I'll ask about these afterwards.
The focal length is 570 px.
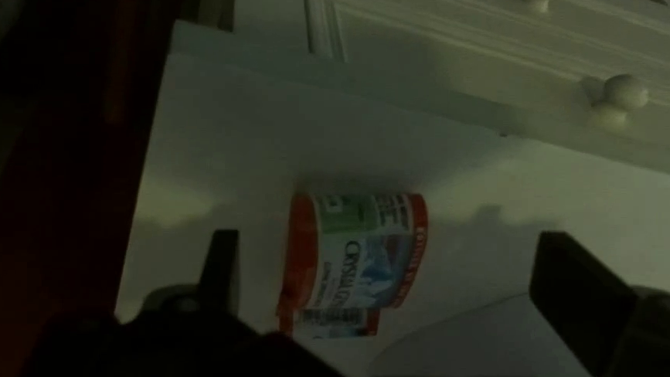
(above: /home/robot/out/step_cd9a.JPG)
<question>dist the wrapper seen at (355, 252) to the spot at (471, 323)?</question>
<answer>8.4cm.</answer>
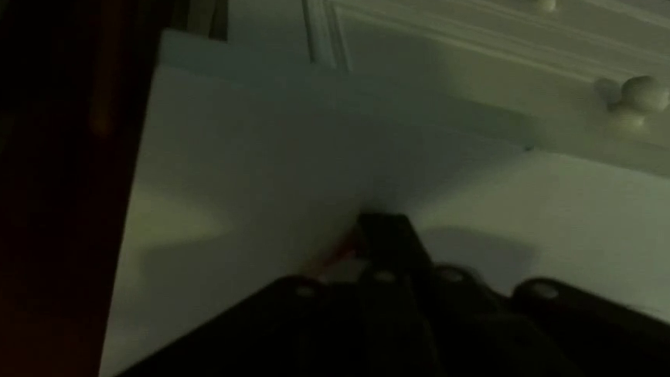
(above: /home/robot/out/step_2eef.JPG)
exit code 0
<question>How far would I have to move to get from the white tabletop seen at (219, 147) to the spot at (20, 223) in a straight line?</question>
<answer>16.9cm.</answer>
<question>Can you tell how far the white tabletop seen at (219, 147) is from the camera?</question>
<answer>14.8cm.</answer>
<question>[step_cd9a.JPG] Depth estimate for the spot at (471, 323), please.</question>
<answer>23.8cm.</answer>
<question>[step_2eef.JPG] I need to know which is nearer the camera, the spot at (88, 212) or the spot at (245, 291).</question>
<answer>The spot at (245, 291).</answer>
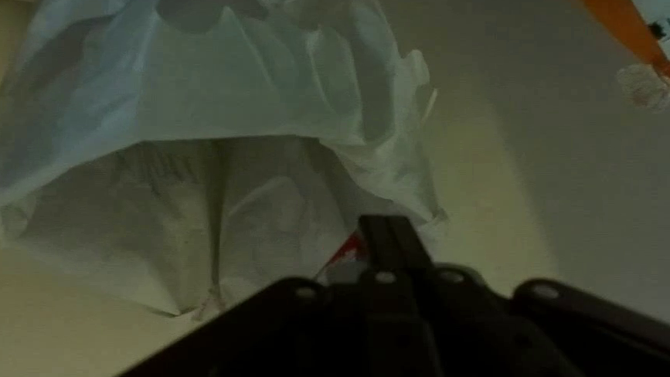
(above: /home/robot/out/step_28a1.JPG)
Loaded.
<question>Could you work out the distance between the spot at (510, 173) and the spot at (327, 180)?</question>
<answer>31.7cm.</answer>
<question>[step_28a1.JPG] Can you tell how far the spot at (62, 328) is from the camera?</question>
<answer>40.8cm.</answer>
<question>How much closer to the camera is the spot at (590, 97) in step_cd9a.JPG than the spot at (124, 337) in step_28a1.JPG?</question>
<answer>13.5cm.</answer>
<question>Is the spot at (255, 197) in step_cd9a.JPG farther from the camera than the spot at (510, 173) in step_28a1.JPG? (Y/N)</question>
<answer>N.</answer>
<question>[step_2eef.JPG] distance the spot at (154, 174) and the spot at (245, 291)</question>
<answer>5.6cm.</answer>
